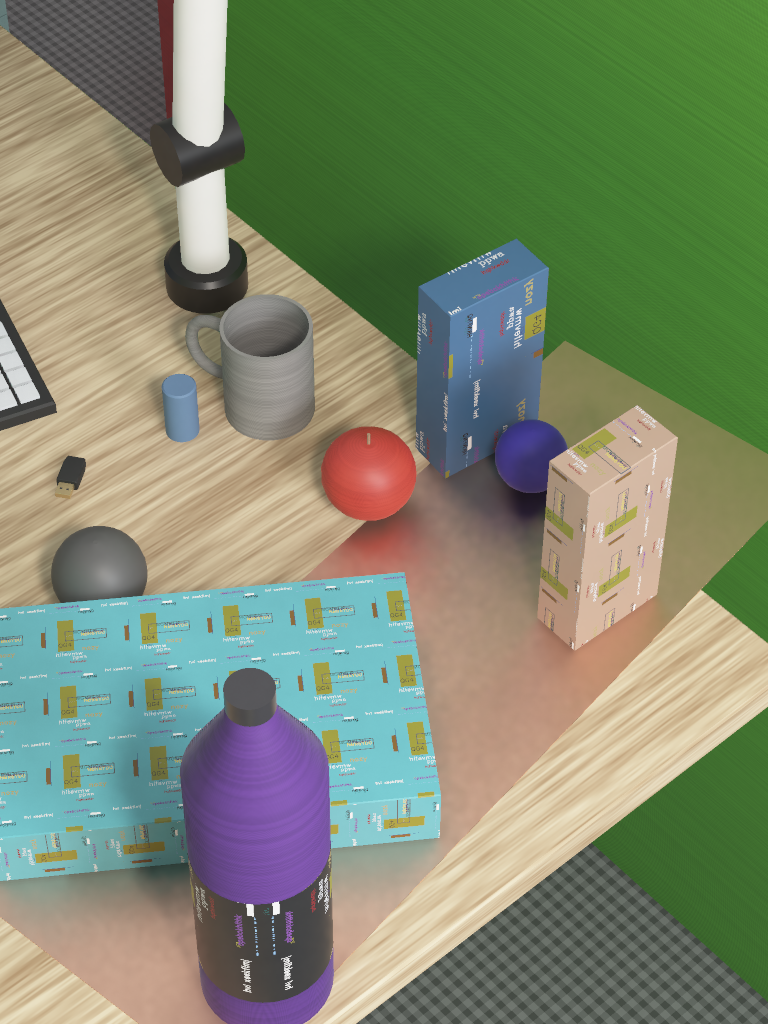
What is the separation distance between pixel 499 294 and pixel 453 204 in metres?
0.55

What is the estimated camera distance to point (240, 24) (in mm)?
2498

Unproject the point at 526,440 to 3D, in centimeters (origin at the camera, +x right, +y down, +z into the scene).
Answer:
(10.8, -5.4, 189.4)

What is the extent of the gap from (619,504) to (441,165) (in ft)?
2.27

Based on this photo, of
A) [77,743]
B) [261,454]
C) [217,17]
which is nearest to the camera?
[77,743]

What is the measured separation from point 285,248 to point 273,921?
1261mm

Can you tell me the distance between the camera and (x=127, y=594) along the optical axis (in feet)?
5.94

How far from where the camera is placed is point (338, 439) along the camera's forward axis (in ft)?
6.20

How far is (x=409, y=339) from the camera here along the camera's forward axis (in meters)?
2.56

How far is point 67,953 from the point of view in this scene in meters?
1.66

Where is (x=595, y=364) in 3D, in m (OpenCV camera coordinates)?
(0.171, -0.119, 2.025)

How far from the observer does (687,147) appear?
2.04 metres

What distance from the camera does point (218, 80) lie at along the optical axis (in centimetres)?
189.1

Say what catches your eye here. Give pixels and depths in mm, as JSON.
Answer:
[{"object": "box", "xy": [479, 355], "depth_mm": 1863}]

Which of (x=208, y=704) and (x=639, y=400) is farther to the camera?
(x=639, y=400)

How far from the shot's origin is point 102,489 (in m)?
1.94

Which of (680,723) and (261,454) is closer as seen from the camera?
(680,723)

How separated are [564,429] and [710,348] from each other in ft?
0.79
